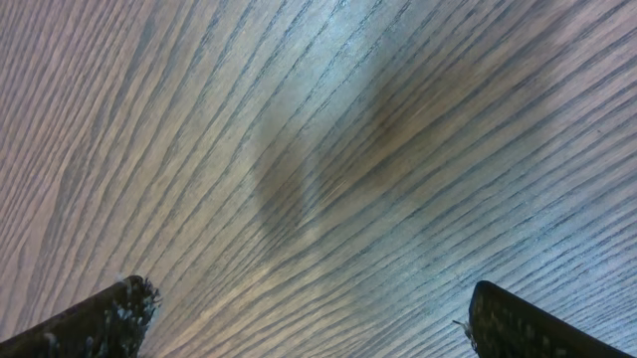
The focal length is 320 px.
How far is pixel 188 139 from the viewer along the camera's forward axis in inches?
6.54

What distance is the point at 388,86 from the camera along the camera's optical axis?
0.443 feet

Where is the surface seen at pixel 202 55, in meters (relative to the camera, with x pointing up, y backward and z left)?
(0.057, -0.150, 0.053)

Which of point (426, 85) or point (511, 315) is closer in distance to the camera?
point (511, 315)

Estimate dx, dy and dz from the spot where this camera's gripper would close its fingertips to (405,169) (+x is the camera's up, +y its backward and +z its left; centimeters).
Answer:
(3.8, -5.0, -4.0)

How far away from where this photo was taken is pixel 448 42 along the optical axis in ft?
0.410

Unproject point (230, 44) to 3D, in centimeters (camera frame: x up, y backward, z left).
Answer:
(6.0, -14.5, 3.8)

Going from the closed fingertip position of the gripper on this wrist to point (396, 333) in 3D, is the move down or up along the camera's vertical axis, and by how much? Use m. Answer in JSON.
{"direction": "down", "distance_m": 0.049}

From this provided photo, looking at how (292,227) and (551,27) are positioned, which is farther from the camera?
(292,227)

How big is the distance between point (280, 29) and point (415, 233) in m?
0.111

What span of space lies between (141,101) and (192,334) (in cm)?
15.0

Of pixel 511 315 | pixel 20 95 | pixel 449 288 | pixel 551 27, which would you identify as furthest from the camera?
pixel 20 95

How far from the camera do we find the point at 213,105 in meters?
0.157

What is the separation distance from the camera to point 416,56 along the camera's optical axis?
12.9cm

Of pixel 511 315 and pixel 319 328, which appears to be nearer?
pixel 511 315

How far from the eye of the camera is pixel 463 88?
0.422ft

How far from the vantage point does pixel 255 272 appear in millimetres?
183

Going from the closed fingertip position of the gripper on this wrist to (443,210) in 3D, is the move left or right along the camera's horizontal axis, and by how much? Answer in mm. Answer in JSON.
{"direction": "right", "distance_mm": 58}

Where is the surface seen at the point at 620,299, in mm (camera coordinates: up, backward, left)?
(-53, -140, -133)

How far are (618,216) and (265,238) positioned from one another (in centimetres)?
15.7

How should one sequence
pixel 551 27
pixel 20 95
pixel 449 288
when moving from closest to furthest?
pixel 551 27, pixel 449 288, pixel 20 95

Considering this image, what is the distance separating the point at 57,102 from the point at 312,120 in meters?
0.147

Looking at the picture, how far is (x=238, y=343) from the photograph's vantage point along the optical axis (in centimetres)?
20.4

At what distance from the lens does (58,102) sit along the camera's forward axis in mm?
178

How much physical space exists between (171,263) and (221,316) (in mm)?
45

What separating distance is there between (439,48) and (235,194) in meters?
0.117

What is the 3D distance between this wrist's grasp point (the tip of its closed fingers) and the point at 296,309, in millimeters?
99
